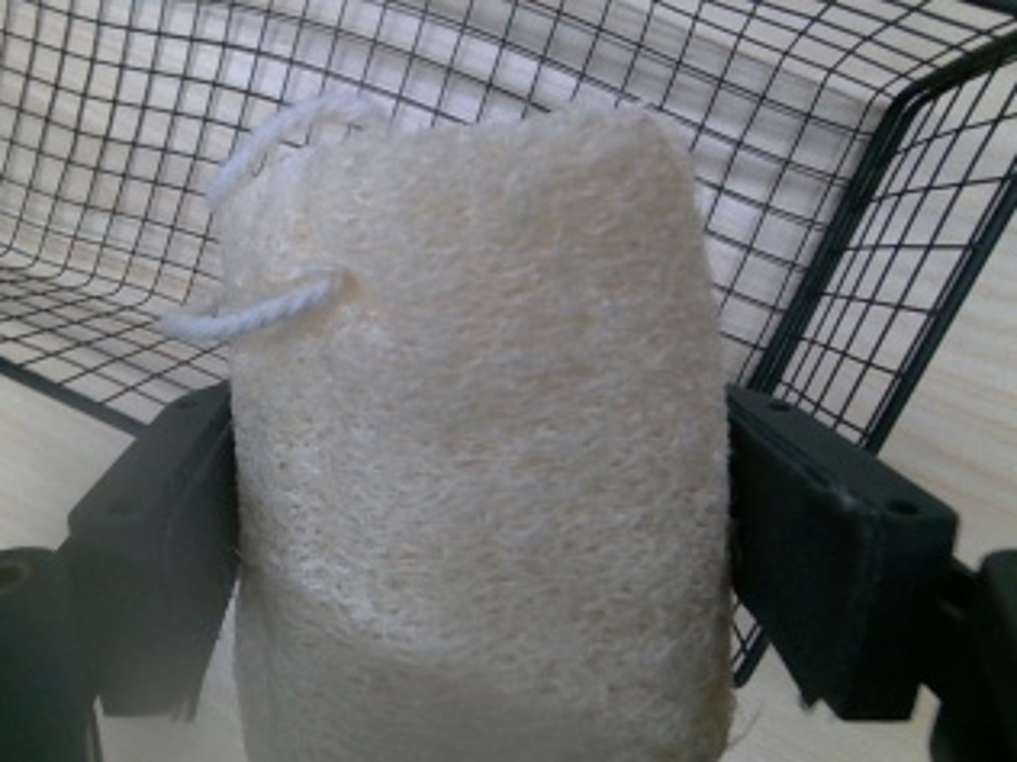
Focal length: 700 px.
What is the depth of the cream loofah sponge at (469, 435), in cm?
7.7
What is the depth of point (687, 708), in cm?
7.6
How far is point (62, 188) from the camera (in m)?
0.261
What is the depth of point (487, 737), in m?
0.075
